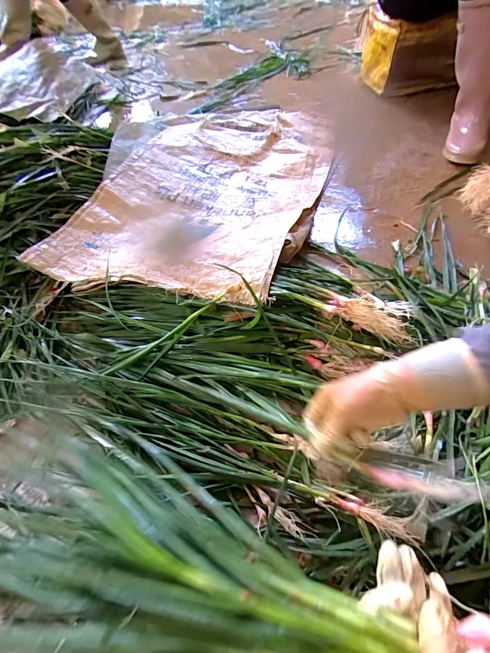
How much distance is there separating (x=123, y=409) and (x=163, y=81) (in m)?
1.66

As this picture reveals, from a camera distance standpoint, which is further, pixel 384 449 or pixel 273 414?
pixel 384 449

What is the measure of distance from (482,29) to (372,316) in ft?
2.70

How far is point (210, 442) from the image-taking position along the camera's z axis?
469 mm

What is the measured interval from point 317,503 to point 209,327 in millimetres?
306

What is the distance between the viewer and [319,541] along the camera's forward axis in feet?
1.28

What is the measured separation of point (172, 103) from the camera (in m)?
1.41

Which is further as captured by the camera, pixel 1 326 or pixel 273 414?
pixel 1 326

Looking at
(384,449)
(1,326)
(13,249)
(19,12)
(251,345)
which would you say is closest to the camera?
(384,449)

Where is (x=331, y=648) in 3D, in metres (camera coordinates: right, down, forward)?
(0.056, 0.208, 0.201)

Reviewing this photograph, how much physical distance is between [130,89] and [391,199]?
1380 mm

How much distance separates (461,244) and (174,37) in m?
2.45

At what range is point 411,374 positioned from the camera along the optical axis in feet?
1.01

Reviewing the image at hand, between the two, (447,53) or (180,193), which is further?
(447,53)

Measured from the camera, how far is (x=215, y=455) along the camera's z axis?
0.46m

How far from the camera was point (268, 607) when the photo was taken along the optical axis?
21.4cm

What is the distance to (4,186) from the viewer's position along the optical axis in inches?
28.94

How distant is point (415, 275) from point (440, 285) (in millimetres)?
49

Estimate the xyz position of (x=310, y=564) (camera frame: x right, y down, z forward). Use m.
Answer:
(0.080, 0.290, 0.379)

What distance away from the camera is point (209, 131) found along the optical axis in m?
1.02

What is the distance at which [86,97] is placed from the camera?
142.4cm

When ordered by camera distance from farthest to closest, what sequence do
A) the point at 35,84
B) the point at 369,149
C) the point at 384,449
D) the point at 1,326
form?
the point at 35,84
the point at 369,149
the point at 1,326
the point at 384,449

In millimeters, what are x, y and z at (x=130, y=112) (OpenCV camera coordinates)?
(-523, -980, 1424)
